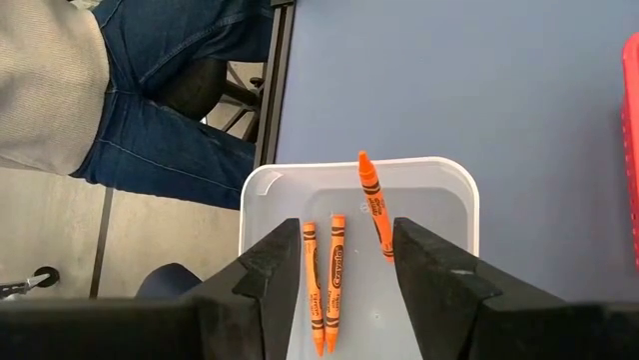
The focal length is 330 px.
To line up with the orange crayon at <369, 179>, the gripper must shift right.
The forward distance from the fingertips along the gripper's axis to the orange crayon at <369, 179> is 4.5 cm.
